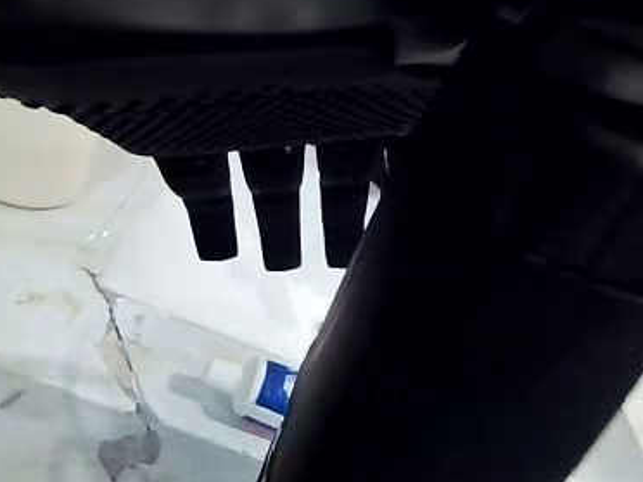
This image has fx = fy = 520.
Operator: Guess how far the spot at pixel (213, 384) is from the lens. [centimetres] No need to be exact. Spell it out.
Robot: thirty centimetres
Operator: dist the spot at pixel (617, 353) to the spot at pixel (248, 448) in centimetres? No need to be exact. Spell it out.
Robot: twenty-six centimetres
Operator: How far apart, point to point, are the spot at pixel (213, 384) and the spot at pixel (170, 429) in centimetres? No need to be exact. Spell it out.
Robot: four centimetres
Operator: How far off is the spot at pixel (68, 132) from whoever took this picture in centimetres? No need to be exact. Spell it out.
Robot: thirty-one centimetres
